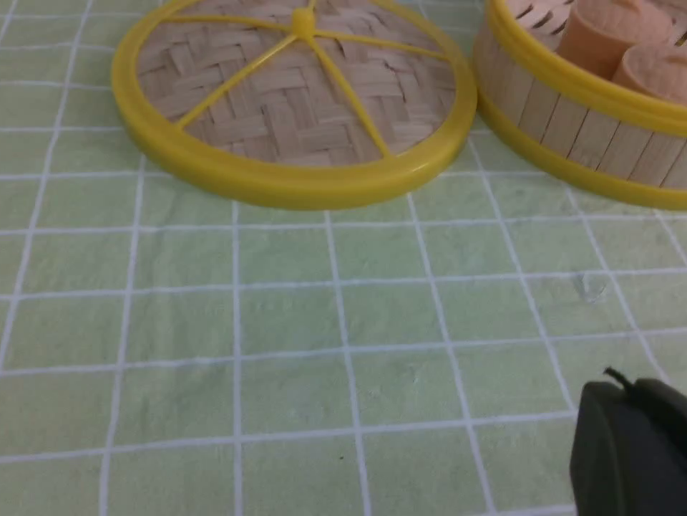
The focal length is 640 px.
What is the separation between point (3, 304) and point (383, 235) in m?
0.170

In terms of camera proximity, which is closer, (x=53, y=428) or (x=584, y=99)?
(x=53, y=428)

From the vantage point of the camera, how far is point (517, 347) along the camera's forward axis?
0.281 meters

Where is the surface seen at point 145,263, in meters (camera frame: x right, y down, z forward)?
(-0.090, 0.002, 0.298)

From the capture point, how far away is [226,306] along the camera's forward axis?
286 millimetres

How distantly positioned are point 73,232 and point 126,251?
27 mm

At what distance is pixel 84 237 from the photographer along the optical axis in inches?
12.04

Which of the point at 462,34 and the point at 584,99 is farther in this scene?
the point at 462,34

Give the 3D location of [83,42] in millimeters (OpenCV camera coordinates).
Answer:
(-157, -130, 402)

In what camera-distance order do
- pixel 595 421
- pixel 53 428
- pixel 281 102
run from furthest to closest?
pixel 281 102 → pixel 53 428 → pixel 595 421

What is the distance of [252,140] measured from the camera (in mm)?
326

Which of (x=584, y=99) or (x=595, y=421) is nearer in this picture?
(x=595, y=421)

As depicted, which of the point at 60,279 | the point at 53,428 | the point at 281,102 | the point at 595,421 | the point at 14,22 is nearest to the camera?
the point at 595,421

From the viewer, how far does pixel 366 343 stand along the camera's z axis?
0.278m

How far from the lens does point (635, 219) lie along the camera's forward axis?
1.105 ft

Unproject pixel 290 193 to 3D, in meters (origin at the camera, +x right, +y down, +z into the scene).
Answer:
(-0.026, -0.032, 0.317)

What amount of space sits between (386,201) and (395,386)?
10.7 centimetres

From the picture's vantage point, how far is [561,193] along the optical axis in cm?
34.6

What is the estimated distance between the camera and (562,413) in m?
0.262

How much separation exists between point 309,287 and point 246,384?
0.056 meters

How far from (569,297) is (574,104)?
3.84 inches

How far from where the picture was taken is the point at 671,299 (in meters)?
0.303

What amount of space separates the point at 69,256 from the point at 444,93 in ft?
0.696
